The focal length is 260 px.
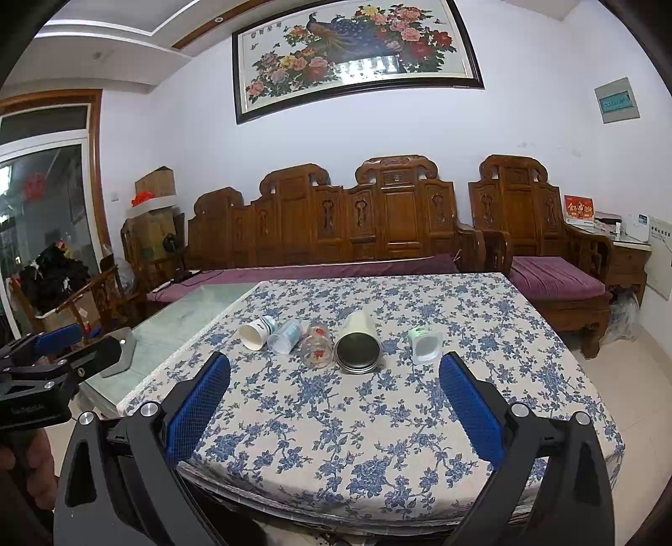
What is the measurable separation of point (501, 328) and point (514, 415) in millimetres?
585

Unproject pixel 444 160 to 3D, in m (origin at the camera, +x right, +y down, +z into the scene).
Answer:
(0.692, -0.774, 1.401)

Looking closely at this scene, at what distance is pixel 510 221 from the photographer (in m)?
1.324

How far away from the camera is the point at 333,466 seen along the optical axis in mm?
290

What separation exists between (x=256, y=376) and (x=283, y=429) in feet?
0.544

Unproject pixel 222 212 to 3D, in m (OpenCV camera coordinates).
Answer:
(-0.898, -0.565, 1.888)

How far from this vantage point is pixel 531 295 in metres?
0.860

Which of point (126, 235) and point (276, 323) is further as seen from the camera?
point (126, 235)

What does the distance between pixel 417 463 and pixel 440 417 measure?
94mm

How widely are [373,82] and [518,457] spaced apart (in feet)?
6.208

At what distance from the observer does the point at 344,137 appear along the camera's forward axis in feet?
4.982

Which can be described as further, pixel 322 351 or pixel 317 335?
pixel 322 351

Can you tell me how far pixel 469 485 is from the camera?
0.217 meters

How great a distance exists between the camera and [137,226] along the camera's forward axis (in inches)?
66.33

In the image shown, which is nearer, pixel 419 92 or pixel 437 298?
pixel 437 298

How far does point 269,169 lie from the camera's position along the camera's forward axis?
1.726 metres

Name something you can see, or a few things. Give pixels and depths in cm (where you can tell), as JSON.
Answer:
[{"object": "cream steel-lined tumbler", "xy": [358, 342], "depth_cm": 49.2}, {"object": "white paper cup", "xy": [257, 331], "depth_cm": 58.1}, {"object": "clear plastic cup", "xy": [287, 334]}, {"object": "small green-and-white cup", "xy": [426, 342], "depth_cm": 47.0}, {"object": "red-flowered glass", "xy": [317, 346]}]

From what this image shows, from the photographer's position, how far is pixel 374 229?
1.587m
